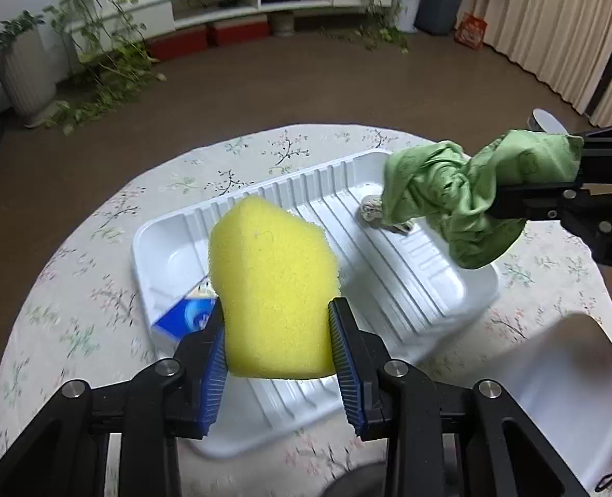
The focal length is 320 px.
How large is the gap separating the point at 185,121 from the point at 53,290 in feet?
3.521

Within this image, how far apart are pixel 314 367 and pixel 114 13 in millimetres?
1622

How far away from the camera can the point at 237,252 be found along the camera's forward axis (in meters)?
0.108

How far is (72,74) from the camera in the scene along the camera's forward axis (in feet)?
3.871

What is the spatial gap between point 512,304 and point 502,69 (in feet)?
8.275

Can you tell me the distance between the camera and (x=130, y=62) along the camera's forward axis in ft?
3.765

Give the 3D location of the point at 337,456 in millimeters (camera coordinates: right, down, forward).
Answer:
(25, 147, 190)

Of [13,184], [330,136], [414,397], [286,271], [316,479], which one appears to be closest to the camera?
[414,397]

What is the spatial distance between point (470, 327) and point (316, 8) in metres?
2.213

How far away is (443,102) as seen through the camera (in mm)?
1383

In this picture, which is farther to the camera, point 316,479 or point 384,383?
point 316,479

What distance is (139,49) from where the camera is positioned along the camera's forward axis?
3.737 feet

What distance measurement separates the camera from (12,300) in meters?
0.663

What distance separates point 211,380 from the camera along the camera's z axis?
0.080 metres

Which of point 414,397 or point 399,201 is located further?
point 399,201

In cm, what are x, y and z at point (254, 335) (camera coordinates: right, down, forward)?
(-1.5, 2.7, 9.5)

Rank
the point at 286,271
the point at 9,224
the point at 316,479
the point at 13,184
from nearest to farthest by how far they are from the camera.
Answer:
the point at 286,271 < the point at 316,479 < the point at 9,224 < the point at 13,184

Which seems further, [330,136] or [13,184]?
[13,184]

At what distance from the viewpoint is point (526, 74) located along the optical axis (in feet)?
6.398

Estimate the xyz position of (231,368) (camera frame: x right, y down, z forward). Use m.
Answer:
(-0.023, 0.038, 0.094)

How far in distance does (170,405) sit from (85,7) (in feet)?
5.438

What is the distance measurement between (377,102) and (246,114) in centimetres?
58.7

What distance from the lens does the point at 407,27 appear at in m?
1.922
